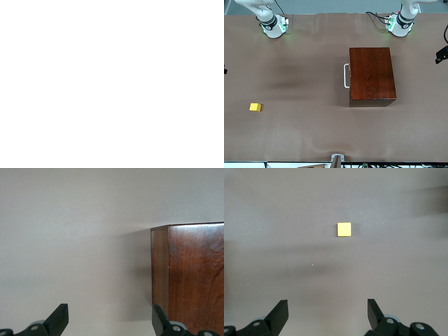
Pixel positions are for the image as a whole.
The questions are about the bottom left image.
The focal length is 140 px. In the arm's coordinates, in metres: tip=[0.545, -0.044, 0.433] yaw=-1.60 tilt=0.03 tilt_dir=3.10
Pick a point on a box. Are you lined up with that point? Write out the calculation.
Box: pixel (198, 278)
Where the gripper would land: (116, 260)
Offset right in the image ≈ 0.232 m
Offset up in the image ≈ -0.028 m
Image right, in the arm's axes = (cos(yaw), sin(yaw)) = (cos(-1.60), sin(-1.60)) = (-0.029, -1.000)
Image up, in the arm's axes = (-sin(yaw), cos(yaw)) = (1.000, -0.029)
Move = offset right * image right + offset up * image up = 0.232 * (-0.029, -1.000) + (-0.028) * (1.000, -0.029) = (-0.035, -0.231) m
New position = tip + move = (0.545, -0.044) + (-0.035, -0.231) = (0.510, -0.275) m
Distance to move = sqrt((-0.035)^2 + (-0.231)^2) = 0.234 m
Lined up (within 0.02 m)? 0.234 >= 0.02, so no
